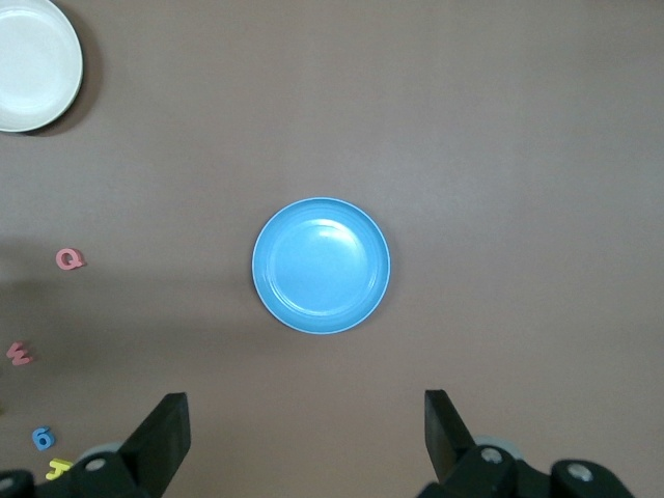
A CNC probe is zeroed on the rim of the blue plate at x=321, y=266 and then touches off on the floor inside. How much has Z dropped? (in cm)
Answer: 1.4
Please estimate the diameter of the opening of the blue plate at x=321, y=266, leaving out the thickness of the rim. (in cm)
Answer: 18.3
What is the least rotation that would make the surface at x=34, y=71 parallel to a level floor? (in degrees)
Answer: 0
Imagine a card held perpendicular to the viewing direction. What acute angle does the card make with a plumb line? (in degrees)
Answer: 87
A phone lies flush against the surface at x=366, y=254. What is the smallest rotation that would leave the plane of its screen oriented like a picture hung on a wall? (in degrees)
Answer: 79
